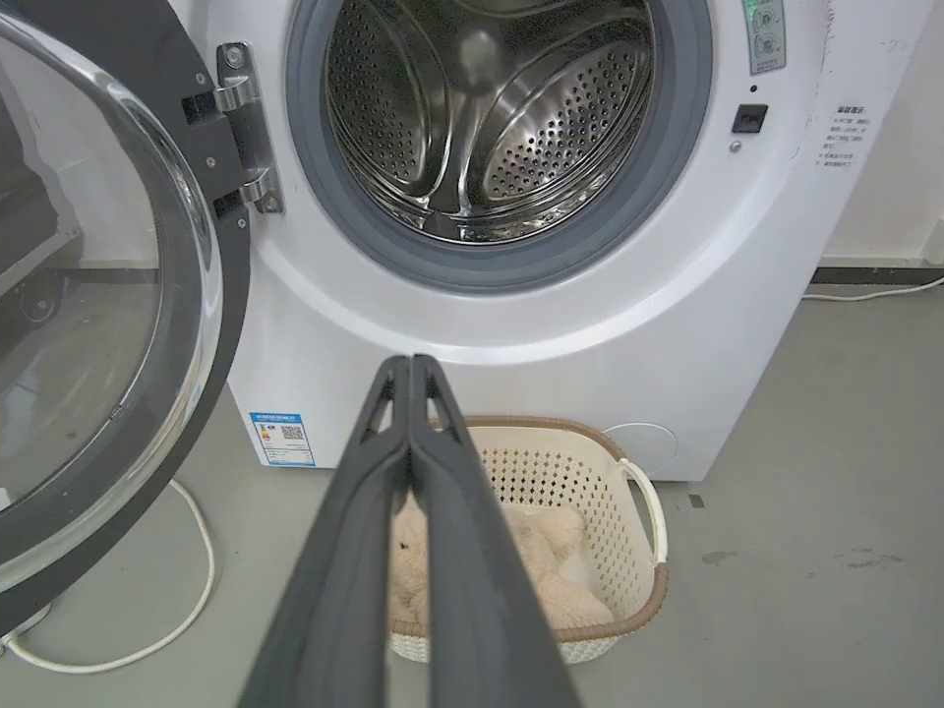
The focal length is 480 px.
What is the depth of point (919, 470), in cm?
65.9
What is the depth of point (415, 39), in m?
0.632
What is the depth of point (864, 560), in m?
0.570
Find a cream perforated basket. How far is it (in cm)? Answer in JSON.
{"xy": [556, 465], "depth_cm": 59.2}
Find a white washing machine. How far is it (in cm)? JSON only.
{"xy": [682, 111], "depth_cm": 37.5}
